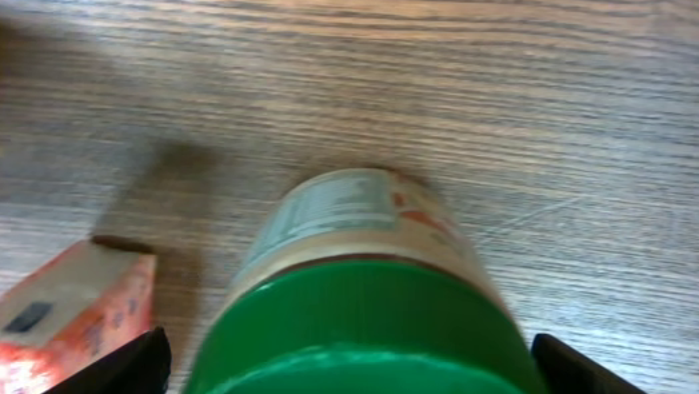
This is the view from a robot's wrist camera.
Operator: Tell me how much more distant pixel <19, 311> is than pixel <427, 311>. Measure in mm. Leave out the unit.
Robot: 36
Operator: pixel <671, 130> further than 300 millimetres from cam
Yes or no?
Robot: No.
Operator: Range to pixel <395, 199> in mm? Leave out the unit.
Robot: 108
